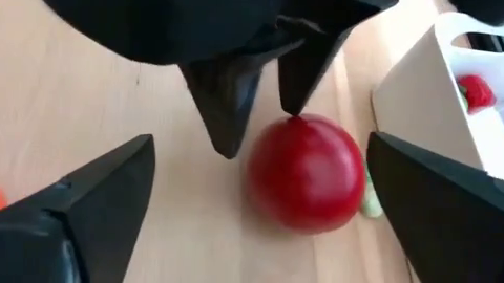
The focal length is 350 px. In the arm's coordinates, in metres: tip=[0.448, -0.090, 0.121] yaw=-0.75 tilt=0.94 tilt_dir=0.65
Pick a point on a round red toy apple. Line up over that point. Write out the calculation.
Round red toy apple: at (305, 173)
Going straight down, the gripper lands at: (197, 227)
Error right in the picture ≈ 0.047 m
Error up in the picture ≈ 0.019 m
Picture right, in the arm's axes = (cos(yaw), sin(yaw)) = (cos(-0.75), sin(-0.75)) = (0.732, -0.682)
Picture up, in the arm's axes = (-sin(yaw), cos(yaw)) = (0.682, 0.732)
Move = error right × picture right + error up × picture up = 0.047 × (0.732, -0.682) + 0.019 × (0.682, 0.732) = (0.047, -0.018) m
Goal = tip + move = (0.448, -0.090) + (0.047, -0.018) = (0.495, -0.108) m
Length of the move = √(0.047² + (-0.018)²) = 0.050 m
Lined up before the move (within 0.02 m)? 0.050 ≥ 0.02, so no
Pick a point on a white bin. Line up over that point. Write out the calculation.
White bin: at (503, 139)
Going straight down, the gripper lands at: (197, 227)
Error right in the picture ≈ 0.256 m
Error up in the picture ≈ 0.079 m
Picture right, in the arm's axes = (cos(yaw), sin(yaw)) = (cos(-0.75), sin(-0.75)) = (0.732, -0.682)
Picture up, in the arm's axes = (-sin(yaw), cos(yaw)) = (0.682, 0.732)
Move = error right × picture right + error up × picture up = 0.256 × (0.732, -0.682) + 0.079 × (0.682, 0.732) = (0.241, -0.117) m
Goal = tip + move = (0.448, -0.090) + (0.241, -0.117) = (0.689, -0.207) m
Length of the move = √(0.241² + (-0.117)²) = 0.268 m
Lined up before the move (within 0.02 m)? 0.268 ≥ 0.02, so no
